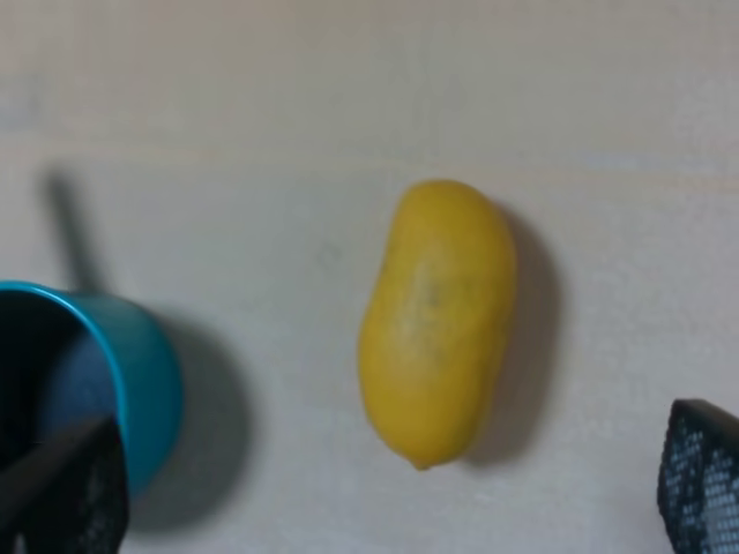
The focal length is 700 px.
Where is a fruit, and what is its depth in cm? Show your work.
Position in the image: (440, 311)
Opposite edges: (400, 454), (475, 191)
Span in pixels = √((475 - 400)² + (454 - 191)²) = 273 px
True span ≈ 11.2 cm
Distance = focal length × true span / span in pixels = 700 × 11.2 / 273 = 28.7 cm
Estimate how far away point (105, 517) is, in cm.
9.1
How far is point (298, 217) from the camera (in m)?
0.345
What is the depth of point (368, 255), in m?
0.338
